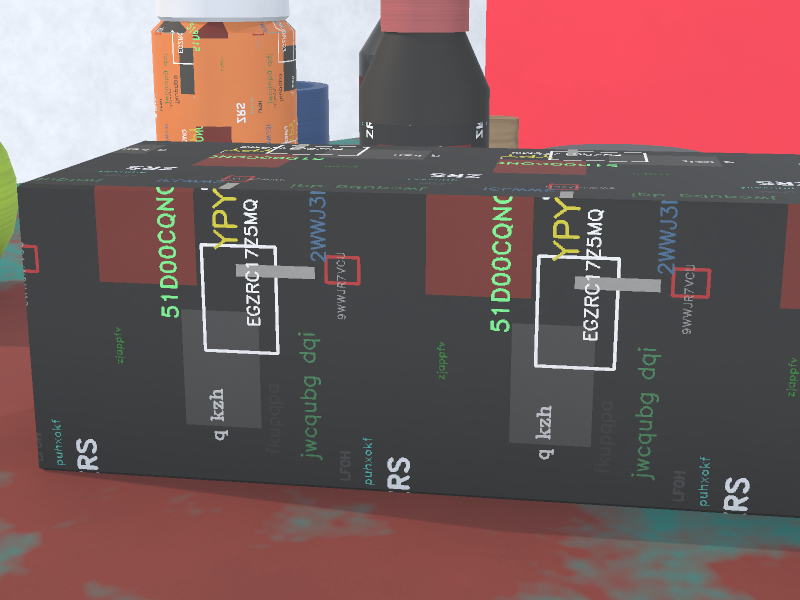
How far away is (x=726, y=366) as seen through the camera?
24.7 cm

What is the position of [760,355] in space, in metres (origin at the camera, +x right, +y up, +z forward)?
(0.073, -0.011, 0.245)

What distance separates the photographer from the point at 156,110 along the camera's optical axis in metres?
0.602

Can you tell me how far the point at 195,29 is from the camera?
22.59 inches

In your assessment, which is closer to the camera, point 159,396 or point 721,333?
point 721,333

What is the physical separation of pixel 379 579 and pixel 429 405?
4.5 centimetres

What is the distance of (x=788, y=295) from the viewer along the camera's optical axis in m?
0.241

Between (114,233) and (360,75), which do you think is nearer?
(114,233)

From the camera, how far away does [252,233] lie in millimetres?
255

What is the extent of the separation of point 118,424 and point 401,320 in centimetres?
6.9

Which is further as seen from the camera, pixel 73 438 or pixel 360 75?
pixel 360 75

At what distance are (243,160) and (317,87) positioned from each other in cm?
43.6

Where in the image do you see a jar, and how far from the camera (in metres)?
(225,71), 0.576 metres

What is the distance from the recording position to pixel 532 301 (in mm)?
250

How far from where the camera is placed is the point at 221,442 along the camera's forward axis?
269 mm

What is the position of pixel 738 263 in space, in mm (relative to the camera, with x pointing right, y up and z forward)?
(67, 7, 241)

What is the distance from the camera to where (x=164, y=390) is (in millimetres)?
268

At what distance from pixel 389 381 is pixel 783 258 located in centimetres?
8.4
